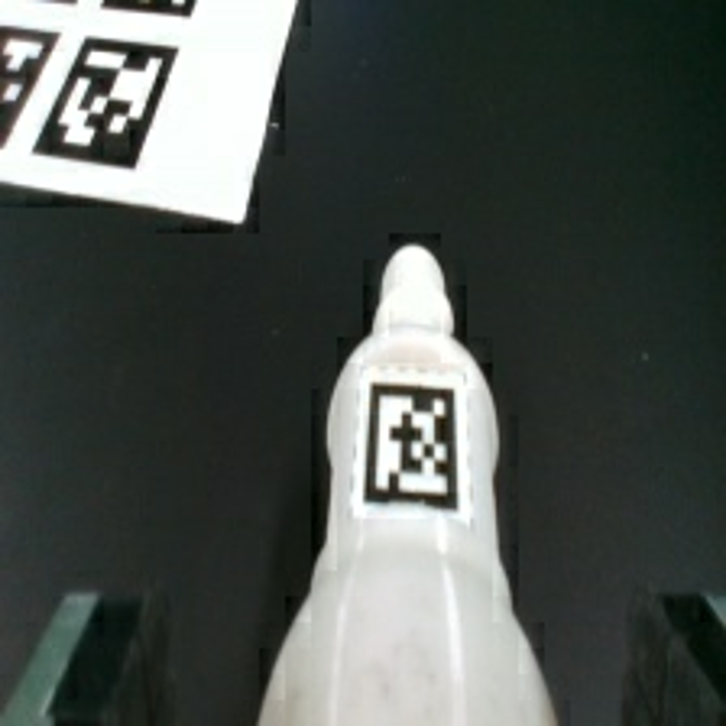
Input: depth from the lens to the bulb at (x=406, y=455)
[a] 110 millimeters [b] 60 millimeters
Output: [a] 110 millimeters
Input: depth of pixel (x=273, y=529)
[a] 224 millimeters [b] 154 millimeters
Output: [b] 154 millimeters
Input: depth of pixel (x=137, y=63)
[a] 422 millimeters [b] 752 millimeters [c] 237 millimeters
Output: [c] 237 millimeters
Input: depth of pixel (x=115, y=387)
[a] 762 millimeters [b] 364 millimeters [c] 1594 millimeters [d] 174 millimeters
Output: [d] 174 millimeters
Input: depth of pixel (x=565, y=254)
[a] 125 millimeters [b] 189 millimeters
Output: [b] 189 millimeters
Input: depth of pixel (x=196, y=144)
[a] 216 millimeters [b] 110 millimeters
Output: [a] 216 millimeters
